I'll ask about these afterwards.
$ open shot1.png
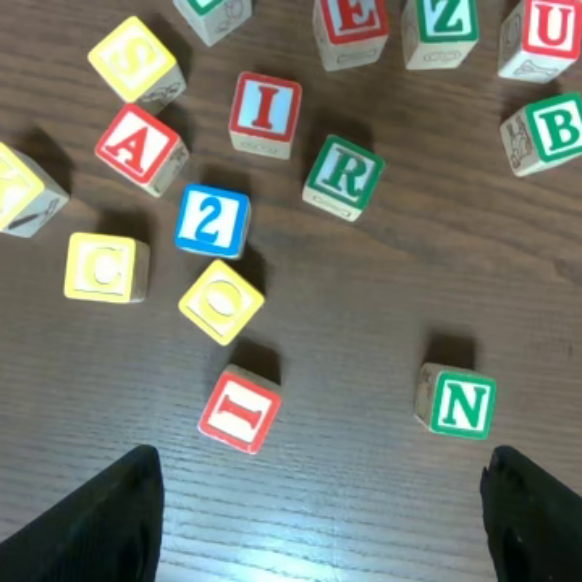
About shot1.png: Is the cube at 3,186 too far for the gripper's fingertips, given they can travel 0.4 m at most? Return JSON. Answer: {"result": false}
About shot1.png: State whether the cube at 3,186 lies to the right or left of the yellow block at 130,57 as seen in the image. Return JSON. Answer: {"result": "left"}
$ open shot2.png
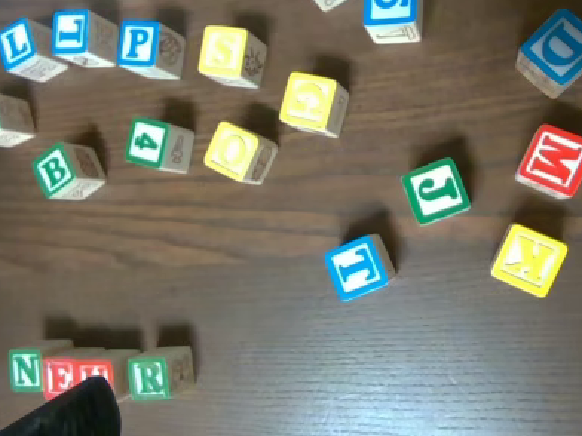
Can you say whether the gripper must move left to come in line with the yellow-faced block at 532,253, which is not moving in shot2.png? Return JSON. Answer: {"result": false}
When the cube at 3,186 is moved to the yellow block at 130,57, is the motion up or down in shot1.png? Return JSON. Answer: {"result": "up"}
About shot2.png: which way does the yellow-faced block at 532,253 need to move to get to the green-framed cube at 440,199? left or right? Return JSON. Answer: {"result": "left"}
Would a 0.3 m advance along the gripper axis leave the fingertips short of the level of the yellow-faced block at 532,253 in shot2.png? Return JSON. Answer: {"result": false}
